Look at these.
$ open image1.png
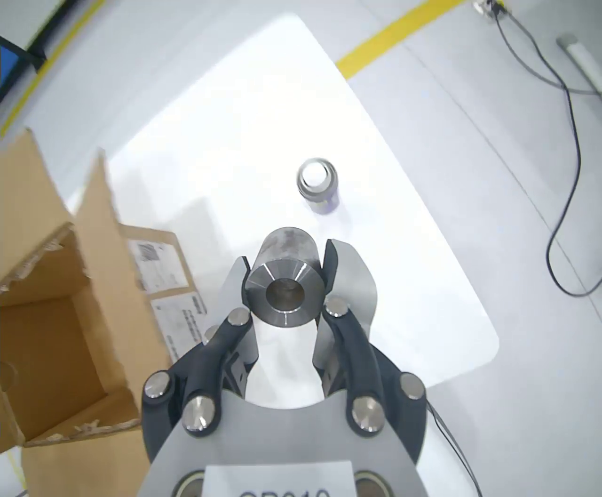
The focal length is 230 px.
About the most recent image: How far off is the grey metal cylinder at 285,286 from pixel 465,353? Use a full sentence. From pixel 465,353 to the grey metal cylinder at 285,286 it is 0.312 metres.
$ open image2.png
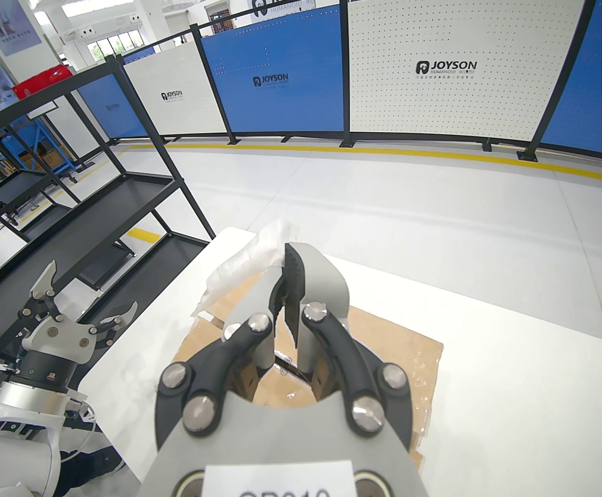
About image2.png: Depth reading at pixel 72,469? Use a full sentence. Relative to the camera, pixel 72,469 sits at a depth of 0.716 metres.
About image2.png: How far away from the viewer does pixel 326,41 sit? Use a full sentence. Seen from the camera, pixel 326,41 lies at a depth of 1.686 metres.
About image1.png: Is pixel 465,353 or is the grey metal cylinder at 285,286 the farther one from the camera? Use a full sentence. Ranking pixel 465,353 and the grey metal cylinder at 285,286 by depth, the farther comes out as pixel 465,353.
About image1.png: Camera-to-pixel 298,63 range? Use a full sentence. Pixel 298,63 sits 0.342 metres from the camera.
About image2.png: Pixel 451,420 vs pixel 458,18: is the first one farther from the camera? No.
